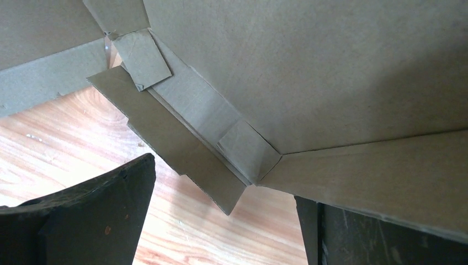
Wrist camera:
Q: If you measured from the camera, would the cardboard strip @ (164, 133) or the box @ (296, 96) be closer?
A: the box
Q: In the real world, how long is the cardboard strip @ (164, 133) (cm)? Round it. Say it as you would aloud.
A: twelve centimetres
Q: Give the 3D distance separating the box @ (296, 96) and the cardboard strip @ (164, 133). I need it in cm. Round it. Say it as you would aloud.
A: nine centimetres
